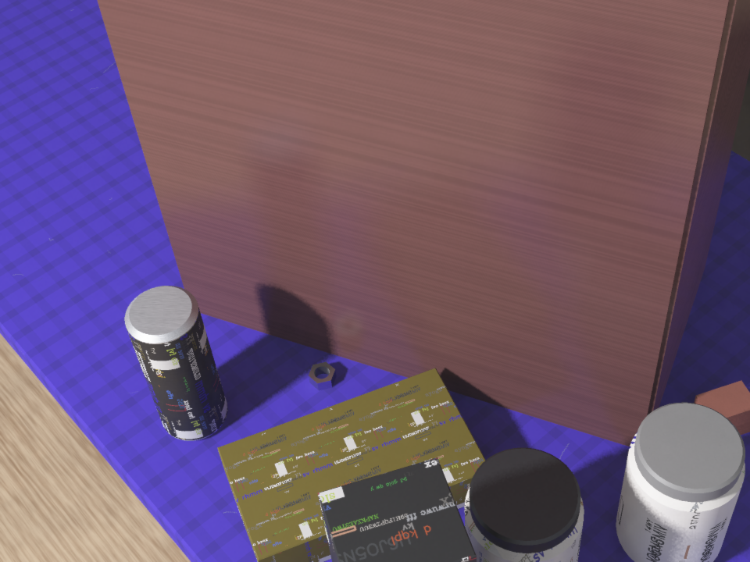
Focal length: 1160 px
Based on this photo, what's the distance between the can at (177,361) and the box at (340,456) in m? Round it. 0.14 m
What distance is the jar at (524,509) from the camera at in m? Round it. 0.74 m
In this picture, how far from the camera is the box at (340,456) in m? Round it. 0.85 m
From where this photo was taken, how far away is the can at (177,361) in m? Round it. 0.83 m
